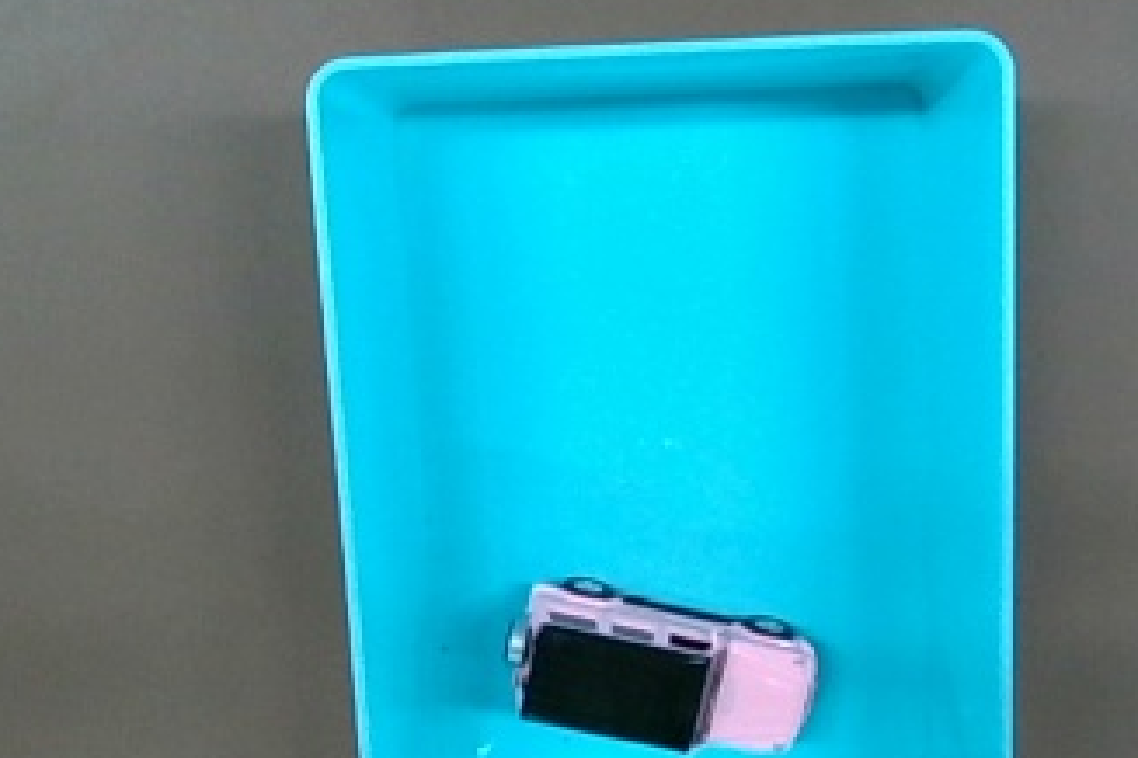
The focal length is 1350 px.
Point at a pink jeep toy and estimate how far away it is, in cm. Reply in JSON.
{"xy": [610, 662], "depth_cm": 53.7}
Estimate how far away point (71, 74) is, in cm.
55.0
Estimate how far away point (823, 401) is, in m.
0.566
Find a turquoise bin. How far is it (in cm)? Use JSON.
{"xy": [669, 304], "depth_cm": 56.0}
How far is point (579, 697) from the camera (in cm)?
53.9
